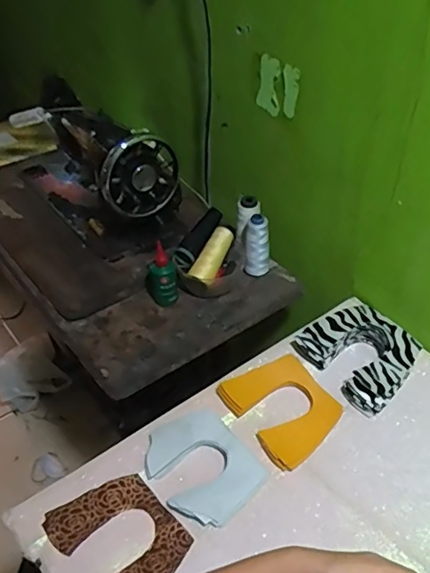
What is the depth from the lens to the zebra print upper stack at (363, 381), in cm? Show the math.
Edges: (315, 319), (396, 394)
True size across the line of sight ~ 16.5 cm
Size in pixels = sqrt((396 - 315)**2 + (394 - 319)**2) = 110 px
Focal length ~ 530 px
Depth = focal length * true size / size in pixels = 530 * 16.5 / 110 = 79.5 cm
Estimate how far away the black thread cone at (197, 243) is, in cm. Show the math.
Edges: (216, 208), (177, 267)
True size across the line of sight ~ 12.1 cm
Size in pixels = sqrt((216 - 177)**2 + (267 - 208)**2) = 71 px
Depth = focal length * true size / size in pixels = 530 * 12.1 / 71 = 90.3 cm
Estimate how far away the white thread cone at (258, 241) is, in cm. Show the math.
Edges: (257, 213), (256, 277)
True size across the line of sight ~ 11.2 cm
Size in pixels = sqrt((257 - 256)**2 + (277 - 213)**2) = 64 px
Depth = focal length * true size / size in pixels = 530 * 11.2 / 64 = 92.8 cm
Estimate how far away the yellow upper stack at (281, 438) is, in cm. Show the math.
Edges: (225, 380), (297, 468)
True size across the line of sight ~ 15.9 cm
Size in pixels = sqrt((297 - 225)**2 + (468 - 380)**2) = 114 px
Depth = focal length * true size / size in pixels = 530 * 15.9 / 114 = 73.9 cm
